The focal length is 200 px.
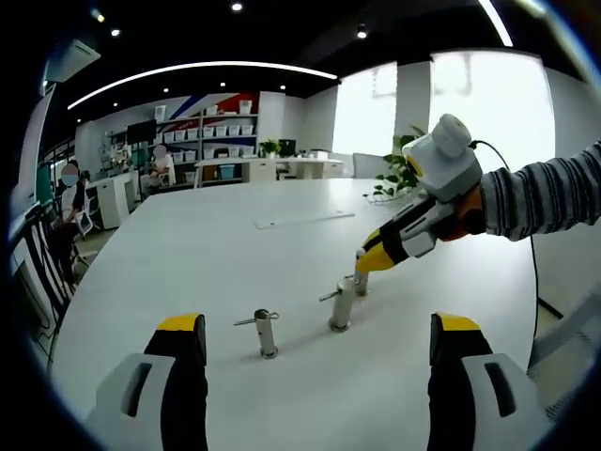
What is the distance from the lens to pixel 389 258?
0.669 feet

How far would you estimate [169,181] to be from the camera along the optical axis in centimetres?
327.3

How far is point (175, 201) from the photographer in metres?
0.647

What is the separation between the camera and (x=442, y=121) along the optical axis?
0.134 meters

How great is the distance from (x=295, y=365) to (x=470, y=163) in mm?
258

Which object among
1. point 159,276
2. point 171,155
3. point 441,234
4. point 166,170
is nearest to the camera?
point 441,234

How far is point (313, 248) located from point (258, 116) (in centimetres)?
546.0

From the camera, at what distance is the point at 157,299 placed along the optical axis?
0.684ft

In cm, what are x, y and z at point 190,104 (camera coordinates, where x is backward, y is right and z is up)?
(-390.0, -340.3, 347.9)

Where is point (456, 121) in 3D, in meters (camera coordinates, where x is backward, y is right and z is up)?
(-0.130, 0.135, 0.102)

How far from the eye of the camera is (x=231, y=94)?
431.1 cm

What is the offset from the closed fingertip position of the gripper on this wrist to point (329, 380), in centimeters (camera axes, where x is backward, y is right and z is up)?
(-3.4, 1.1, -8.2)

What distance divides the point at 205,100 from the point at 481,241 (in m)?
6.233

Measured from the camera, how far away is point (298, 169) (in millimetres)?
4156

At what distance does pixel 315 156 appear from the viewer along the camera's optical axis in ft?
12.629

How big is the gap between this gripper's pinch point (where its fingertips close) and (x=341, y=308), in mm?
87

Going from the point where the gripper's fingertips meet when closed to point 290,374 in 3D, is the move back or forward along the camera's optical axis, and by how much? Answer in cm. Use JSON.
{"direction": "forward", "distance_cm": 3.8}

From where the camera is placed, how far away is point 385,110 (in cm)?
303.8

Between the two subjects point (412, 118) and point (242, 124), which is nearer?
point (412, 118)

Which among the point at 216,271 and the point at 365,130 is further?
the point at 365,130

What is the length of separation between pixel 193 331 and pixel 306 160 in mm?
3525

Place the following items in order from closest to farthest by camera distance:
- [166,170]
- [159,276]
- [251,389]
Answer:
[251,389]
[159,276]
[166,170]

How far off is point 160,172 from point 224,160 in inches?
60.60

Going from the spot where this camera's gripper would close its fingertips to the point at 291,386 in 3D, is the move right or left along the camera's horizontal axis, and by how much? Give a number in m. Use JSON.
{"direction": "left", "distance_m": 0.023}

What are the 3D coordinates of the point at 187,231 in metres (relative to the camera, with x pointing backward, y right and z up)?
(-0.416, -0.306, -0.002)

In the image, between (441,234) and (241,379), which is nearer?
(241,379)

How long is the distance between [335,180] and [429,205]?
107.5 cm
